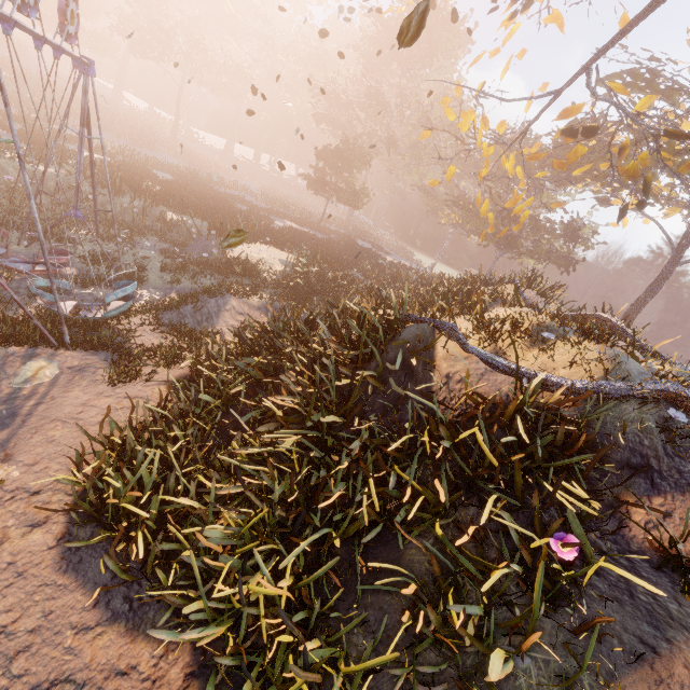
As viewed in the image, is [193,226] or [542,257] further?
[542,257]

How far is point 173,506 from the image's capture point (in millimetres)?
5281

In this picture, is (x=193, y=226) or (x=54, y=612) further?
(x=193, y=226)

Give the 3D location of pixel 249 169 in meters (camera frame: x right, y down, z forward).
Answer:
(-19.95, -36.63, 72.12)

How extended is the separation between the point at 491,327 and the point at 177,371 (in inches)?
305

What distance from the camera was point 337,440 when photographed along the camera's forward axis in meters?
5.70

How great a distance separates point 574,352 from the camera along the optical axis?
719 centimetres

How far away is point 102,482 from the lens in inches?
220

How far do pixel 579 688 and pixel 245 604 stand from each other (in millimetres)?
3455

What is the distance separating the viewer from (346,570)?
4801 millimetres

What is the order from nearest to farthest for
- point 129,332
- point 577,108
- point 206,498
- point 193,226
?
point 206,498 → point 129,332 → point 577,108 → point 193,226

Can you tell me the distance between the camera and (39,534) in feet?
15.9

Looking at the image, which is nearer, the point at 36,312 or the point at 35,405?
the point at 35,405

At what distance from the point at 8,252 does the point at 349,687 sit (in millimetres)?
14241

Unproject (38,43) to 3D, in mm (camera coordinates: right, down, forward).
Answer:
(-6505, -6390, 7316)

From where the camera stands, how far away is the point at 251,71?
56.3m

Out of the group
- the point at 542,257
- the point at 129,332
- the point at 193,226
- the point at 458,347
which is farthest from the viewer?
the point at 542,257

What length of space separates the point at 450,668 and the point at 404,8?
19.5 meters

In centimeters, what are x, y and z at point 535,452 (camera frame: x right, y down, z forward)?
(258, 145, 467)

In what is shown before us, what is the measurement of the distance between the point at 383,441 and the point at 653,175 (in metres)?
26.0

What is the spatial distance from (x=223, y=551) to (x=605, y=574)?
468 cm

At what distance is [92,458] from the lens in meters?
6.11

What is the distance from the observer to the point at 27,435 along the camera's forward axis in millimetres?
6168
